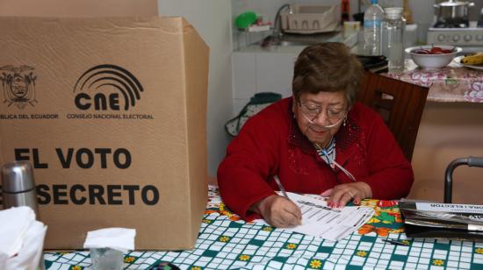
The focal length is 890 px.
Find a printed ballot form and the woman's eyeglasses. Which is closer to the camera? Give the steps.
Printed ballot form: pixel (328, 217), depth ≈ 240.2 cm
Woman's eyeglasses: pixel (319, 110), depth ≈ 273.1 cm
Comparison: 240.2 < 273.1
Closer: printed ballot form
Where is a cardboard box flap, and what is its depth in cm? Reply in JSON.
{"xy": [195, 116], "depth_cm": 223.1}
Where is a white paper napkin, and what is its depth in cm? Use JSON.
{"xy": [111, 238], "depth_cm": 198.9}
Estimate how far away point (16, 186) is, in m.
1.929
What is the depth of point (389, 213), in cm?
243.3
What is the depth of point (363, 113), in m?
2.909
